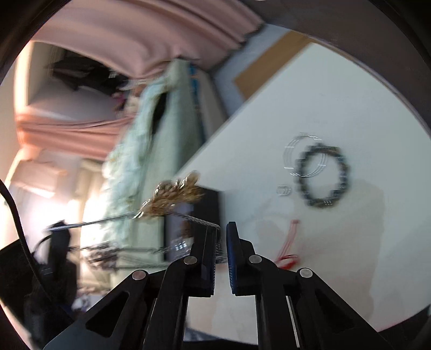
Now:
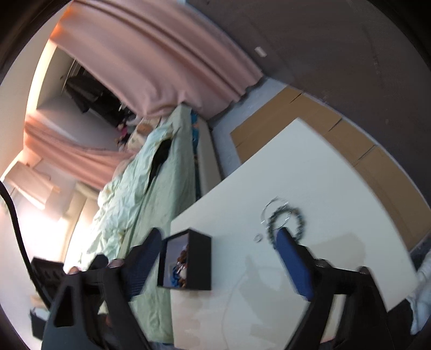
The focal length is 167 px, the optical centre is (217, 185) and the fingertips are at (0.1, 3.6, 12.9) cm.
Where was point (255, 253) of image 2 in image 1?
[279, 211]
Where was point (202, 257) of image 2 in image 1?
[211, 219]
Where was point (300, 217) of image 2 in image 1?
[342, 160]
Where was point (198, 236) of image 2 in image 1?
[202, 192]
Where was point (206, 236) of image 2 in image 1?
[213, 191]
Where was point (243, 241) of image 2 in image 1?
[261, 195]
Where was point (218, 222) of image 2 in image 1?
[227, 172]
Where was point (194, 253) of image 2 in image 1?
[200, 212]
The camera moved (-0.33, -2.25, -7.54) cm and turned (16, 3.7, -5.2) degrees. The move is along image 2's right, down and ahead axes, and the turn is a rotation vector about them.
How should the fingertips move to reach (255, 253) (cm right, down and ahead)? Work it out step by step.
In image 1: (279, 211)
Lens distortion: too large to triangulate
Depth ≈ 24.5 cm
Right of the camera ≈ 6.0 cm
Down from the camera ≈ 10.8 cm
Offset = (right, down, depth) − fingertips = (6.0, 10.8, 24.5) − (0.1, 3.6, 12.9) = (5.9, 7.2, 11.6) cm
Between the fingers? no
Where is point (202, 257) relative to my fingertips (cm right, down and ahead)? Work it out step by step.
In image 1: (211, 219)
Lens distortion: too large to triangulate
Depth ≈ 29.1 cm
Right of the camera ≈ -2.8 cm
Down from the camera ≈ 13.5 cm
Offset = (right, down, depth) − fingertips = (-2.8, 13.5, 29.1) − (0.1, 3.6, 12.9) = (-2.9, 9.9, 16.2) cm
Between the fingers? no
